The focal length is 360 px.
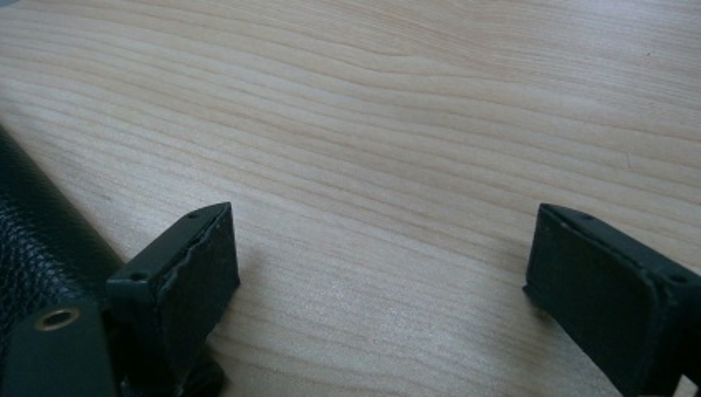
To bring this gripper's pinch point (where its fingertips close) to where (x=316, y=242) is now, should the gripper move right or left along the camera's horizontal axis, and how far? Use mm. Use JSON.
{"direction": "left", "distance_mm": 18}

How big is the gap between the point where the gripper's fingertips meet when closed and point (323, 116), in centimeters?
4.2

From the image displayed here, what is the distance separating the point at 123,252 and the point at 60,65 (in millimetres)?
95

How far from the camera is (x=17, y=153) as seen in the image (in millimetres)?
116

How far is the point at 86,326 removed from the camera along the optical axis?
5.3 centimetres

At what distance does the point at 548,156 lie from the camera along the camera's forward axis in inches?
4.63

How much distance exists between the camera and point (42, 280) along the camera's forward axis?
7.6 cm

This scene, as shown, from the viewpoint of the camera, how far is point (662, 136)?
0.121m

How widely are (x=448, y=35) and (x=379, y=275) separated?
105 millimetres

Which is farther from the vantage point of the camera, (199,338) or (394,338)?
(394,338)

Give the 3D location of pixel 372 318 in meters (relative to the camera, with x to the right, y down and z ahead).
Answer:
(0.006, 0.031, 0.094)

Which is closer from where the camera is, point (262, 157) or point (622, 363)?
point (622, 363)

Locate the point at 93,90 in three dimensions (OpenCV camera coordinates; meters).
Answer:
(-0.097, -0.041, 0.135)

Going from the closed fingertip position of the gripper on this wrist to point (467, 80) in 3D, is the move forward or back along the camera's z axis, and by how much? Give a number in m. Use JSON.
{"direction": "forward", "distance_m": 0.022}

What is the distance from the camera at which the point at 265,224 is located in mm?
107

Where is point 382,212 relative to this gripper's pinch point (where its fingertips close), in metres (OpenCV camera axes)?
(0.001, -0.002, -0.004)

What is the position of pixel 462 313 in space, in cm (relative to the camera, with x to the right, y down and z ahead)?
(2.9, 3.0, 9.4)

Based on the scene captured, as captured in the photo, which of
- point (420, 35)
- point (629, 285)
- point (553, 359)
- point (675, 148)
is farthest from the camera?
point (420, 35)

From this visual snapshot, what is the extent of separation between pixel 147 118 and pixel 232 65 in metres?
0.037

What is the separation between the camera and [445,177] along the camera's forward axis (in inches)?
4.50

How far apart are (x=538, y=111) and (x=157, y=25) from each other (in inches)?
6.19

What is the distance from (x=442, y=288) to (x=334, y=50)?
10.0cm

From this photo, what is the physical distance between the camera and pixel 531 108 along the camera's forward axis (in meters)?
0.128

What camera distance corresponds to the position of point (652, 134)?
0.121m

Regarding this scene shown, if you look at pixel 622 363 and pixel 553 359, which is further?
pixel 553 359

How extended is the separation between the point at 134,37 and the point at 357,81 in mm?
97

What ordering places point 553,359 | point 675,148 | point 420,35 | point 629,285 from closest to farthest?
point 629,285 < point 553,359 < point 675,148 < point 420,35
